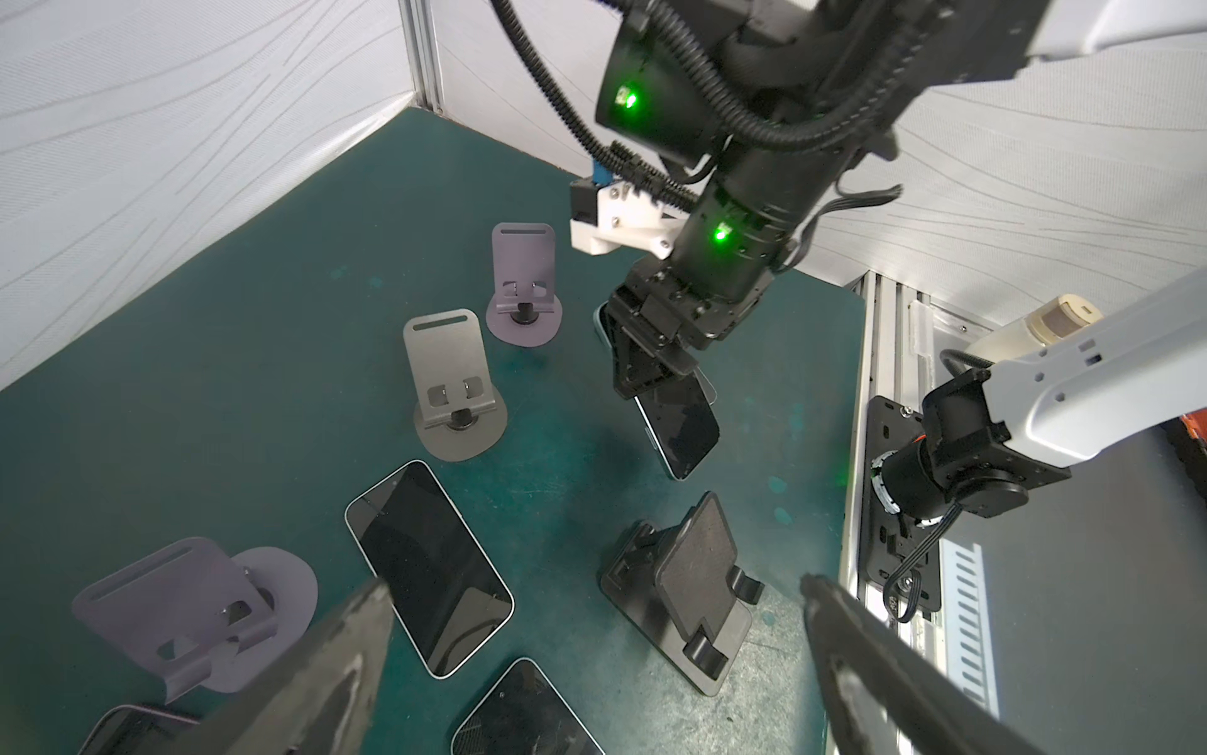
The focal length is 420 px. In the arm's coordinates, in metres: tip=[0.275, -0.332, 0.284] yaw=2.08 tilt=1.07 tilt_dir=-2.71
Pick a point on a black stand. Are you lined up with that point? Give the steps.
Black stand: at (686, 589)
Going straight down, the gripper lands at: (546, 652)
Error right in the picture: about 0.080 m
Error up in the picture: about 0.029 m
Picture right, in the arm's axes = (cos(yaw), sin(yaw)) = (cos(2.08), sin(2.08)) = (-0.487, 0.873)
Picture up, in the arm's axes = (-sin(yaw), cos(yaw)) = (-0.873, -0.487)
Move = error right * picture right + error up * picture up = 0.080 * (-0.487, 0.873) + 0.029 * (-0.873, -0.487) = (-0.064, 0.056) m
New position = tip + move = (0.275, -0.332) + (-0.064, 0.056) = (0.211, -0.276) m
Length of the move = sqrt((-0.064)^2 + 0.056^2) = 0.085 m
Lined up (within 0.02 m)? 0.085 >= 0.02, so no
